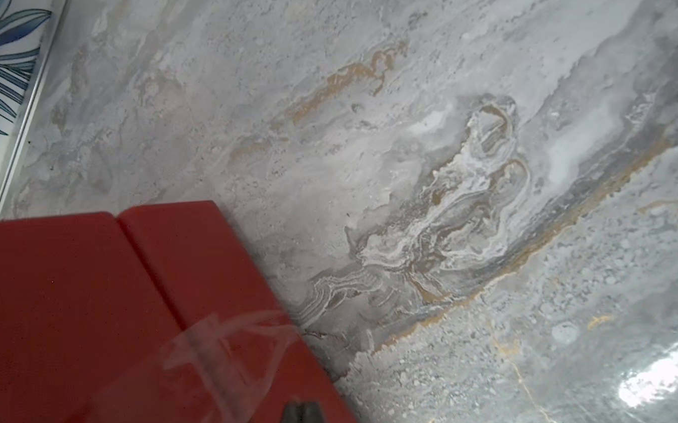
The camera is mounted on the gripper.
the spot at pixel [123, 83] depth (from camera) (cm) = 24.3
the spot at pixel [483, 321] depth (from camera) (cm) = 18.1
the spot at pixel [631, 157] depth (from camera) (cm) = 16.0
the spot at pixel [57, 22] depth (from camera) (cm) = 26.1
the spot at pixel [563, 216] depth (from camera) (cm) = 16.8
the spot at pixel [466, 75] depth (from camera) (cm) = 17.6
